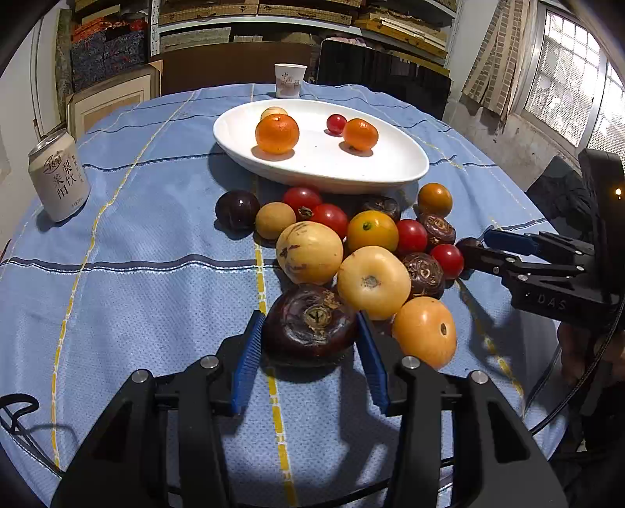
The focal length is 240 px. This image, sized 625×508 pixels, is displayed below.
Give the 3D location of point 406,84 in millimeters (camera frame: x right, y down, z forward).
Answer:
(639, -1142, 1183)

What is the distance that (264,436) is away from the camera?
0.091 metres

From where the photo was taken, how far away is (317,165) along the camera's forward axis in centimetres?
24.2

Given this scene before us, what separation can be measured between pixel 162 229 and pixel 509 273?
0.261 meters

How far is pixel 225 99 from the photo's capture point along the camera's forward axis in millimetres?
428

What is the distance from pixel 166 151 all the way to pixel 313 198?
22.4cm

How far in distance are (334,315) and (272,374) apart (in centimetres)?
4.6

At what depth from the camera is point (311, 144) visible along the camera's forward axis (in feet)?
0.902

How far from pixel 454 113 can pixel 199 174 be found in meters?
1.913

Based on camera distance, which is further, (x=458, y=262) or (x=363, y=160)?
(x=363, y=160)

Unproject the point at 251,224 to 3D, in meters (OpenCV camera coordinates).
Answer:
(-0.041, -0.024, 0.169)

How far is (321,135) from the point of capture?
300 millimetres

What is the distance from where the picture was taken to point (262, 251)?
167 millimetres

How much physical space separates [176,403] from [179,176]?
0.225 metres

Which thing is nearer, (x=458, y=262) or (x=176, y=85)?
(x=458, y=262)

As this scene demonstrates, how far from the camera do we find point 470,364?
0.126 m

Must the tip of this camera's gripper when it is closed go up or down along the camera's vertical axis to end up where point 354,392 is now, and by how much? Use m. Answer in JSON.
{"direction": "down", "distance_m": 0.037}

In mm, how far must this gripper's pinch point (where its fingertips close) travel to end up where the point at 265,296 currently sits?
32

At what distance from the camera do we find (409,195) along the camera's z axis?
24.7 cm

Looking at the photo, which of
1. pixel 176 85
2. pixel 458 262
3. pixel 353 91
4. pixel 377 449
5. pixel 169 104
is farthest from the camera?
pixel 176 85

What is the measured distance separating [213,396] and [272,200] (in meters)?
0.172

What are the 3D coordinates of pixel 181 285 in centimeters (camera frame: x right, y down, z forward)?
(-8.2, 1.8, 13.9)

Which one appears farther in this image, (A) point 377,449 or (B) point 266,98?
(B) point 266,98

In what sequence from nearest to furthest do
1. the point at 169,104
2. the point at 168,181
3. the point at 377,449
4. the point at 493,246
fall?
the point at 377,449
the point at 493,246
the point at 168,181
the point at 169,104

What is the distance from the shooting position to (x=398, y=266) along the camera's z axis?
5.17 inches

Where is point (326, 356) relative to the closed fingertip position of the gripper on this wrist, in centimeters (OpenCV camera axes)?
(0.8, 1.0, -2.8)

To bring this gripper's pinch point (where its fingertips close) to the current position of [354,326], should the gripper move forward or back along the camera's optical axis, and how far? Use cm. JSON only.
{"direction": "back", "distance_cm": 1.9}
